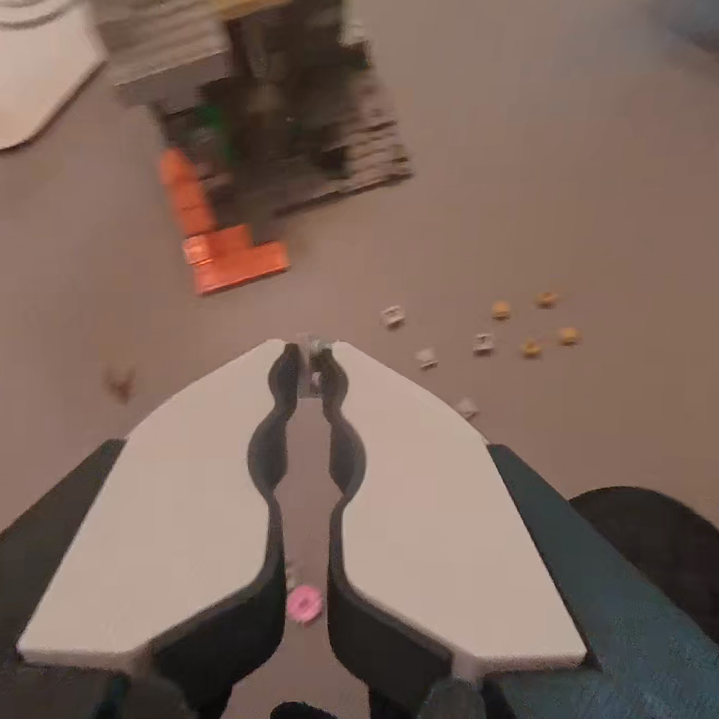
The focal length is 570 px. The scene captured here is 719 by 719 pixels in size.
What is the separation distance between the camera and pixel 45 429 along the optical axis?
0.916 ft

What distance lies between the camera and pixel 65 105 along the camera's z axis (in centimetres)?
34.0

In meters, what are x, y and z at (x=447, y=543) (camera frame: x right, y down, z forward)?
(0.012, 0.025, 0.077)

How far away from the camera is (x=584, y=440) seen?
280mm

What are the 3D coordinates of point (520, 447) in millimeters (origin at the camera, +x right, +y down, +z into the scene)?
(76, 43, 278)

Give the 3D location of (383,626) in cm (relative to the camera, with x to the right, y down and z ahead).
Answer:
(0.3, 3.2, 6.6)

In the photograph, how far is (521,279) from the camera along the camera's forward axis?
0.30 meters

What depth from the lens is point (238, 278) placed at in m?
0.30

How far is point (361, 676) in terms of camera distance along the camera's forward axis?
7.3 centimetres

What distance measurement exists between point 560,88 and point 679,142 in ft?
0.23

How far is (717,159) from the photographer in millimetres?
326

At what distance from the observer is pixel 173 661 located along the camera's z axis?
61mm

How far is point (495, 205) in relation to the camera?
0.32 meters
